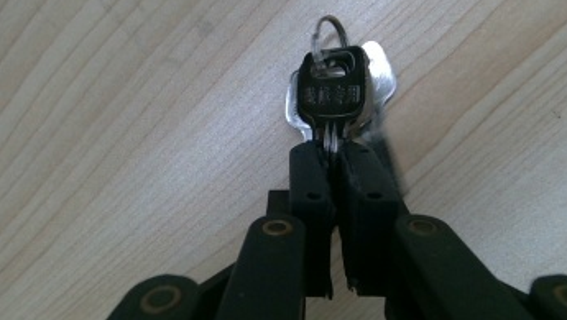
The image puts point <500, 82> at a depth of 11 centimetres.
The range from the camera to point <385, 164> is 11 centimetres.
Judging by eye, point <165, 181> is 12 centimetres from the camera.
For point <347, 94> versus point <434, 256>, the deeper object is point <347, 94>.
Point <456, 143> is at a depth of 11 centimetres.
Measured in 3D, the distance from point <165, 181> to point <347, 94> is 7 centimetres.
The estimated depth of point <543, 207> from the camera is 11 centimetres.
